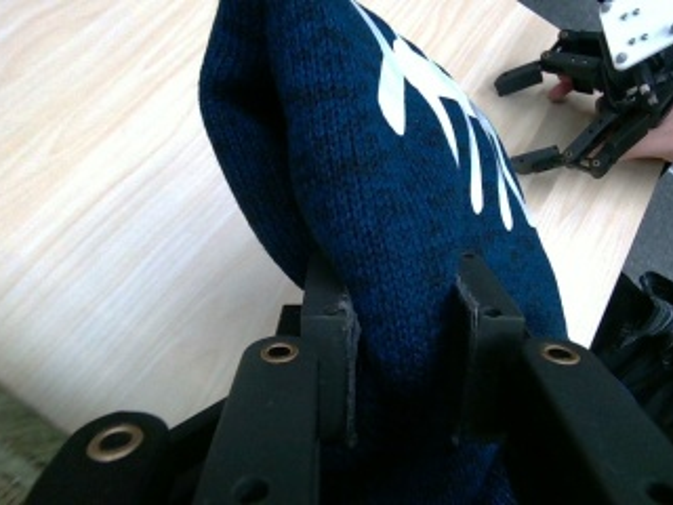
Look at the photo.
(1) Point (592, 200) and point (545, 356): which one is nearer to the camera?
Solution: Point (545, 356)
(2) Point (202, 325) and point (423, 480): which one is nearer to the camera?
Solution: Point (423, 480)
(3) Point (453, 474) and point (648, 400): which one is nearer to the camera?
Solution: Point (453, 474)
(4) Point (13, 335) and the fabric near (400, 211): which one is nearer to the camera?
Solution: The fabric near (400, 211)
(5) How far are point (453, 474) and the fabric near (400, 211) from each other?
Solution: 5 centimeters
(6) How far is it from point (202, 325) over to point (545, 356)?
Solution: 27 centimeters
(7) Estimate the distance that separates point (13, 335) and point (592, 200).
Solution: 46 centimeters
